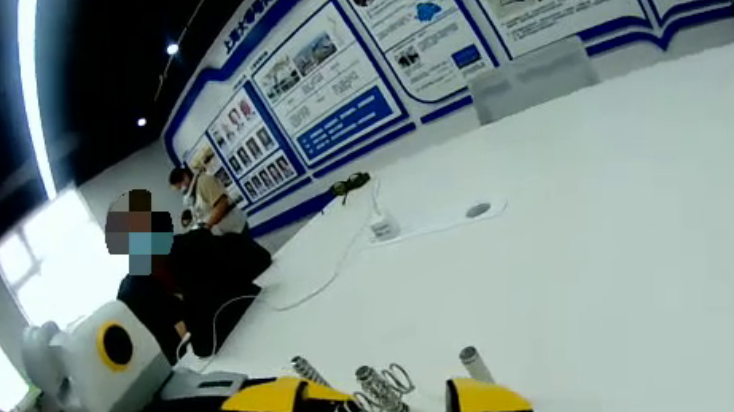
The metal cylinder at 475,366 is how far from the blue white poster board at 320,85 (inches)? ~105.4 in
